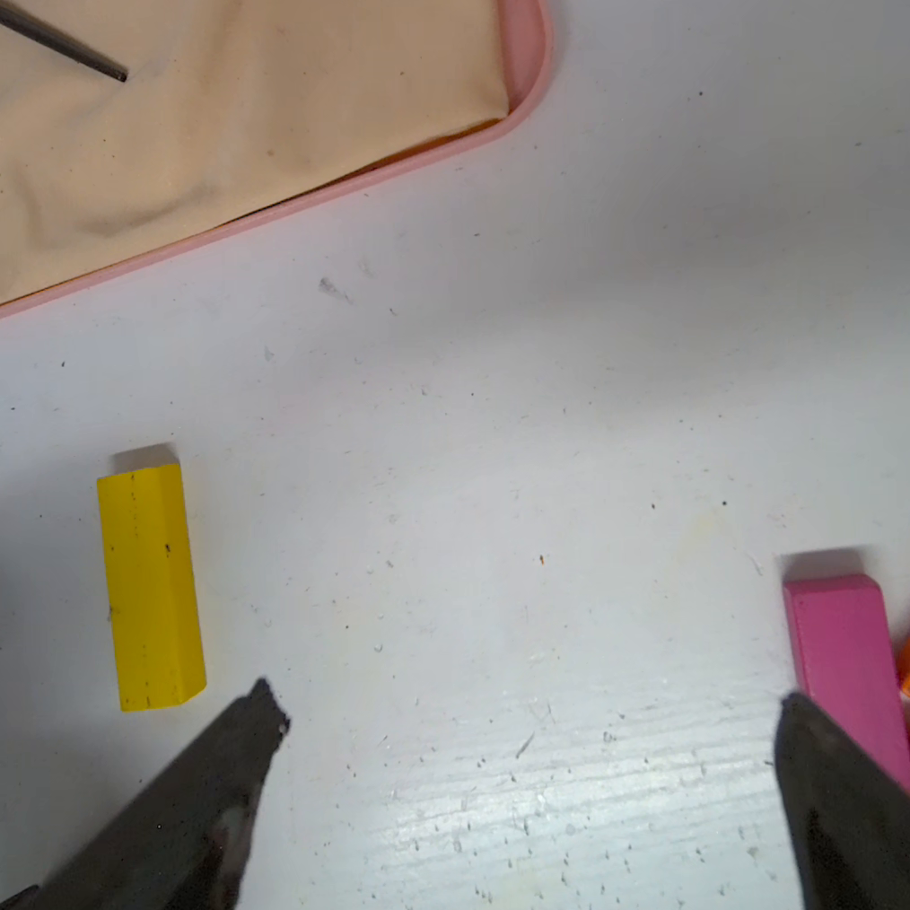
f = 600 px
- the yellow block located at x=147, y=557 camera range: 24.6 centimeters
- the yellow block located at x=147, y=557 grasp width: 3.3 centimeters
